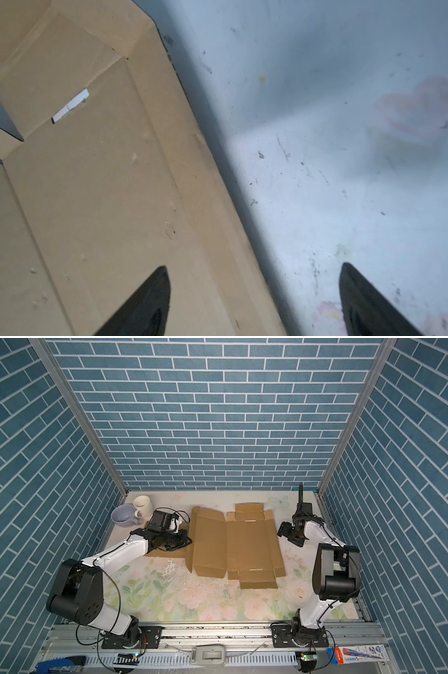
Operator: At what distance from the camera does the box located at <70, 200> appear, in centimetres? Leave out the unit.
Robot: 20.9
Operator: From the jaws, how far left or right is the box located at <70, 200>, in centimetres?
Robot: 17.1 to the left
